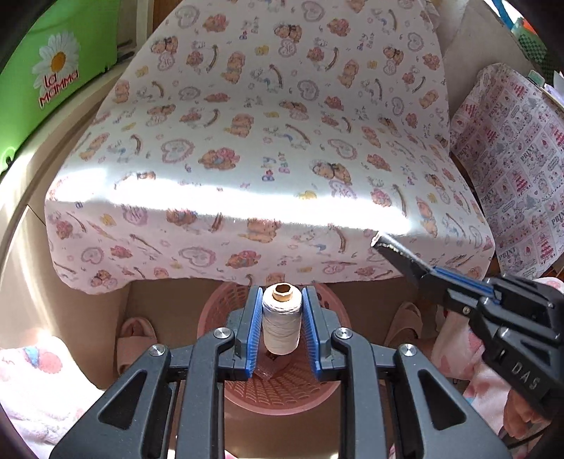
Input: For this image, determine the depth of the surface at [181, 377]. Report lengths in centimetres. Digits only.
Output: 6.5
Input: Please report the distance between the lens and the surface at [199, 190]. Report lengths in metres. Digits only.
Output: 0.148
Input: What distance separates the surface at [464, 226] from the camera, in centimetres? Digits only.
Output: 20.0
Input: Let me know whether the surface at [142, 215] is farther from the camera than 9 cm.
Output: Yes.
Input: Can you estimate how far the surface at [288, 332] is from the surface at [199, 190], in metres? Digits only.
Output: 0.114
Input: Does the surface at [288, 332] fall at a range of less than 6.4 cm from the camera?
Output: No.
